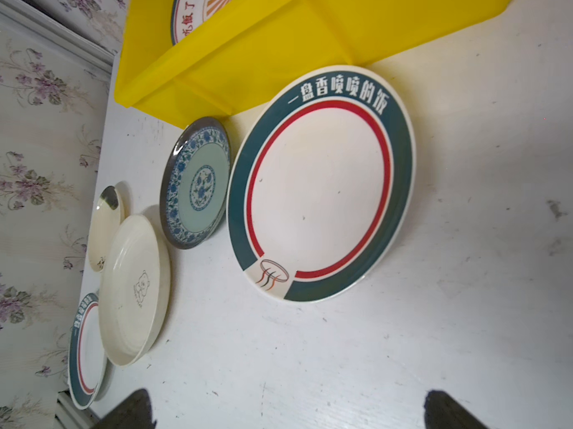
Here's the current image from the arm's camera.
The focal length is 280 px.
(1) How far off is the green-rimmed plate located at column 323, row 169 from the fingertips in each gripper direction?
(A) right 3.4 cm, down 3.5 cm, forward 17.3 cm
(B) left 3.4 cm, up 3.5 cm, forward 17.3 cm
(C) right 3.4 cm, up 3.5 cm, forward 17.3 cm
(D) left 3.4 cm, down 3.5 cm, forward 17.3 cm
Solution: (C)
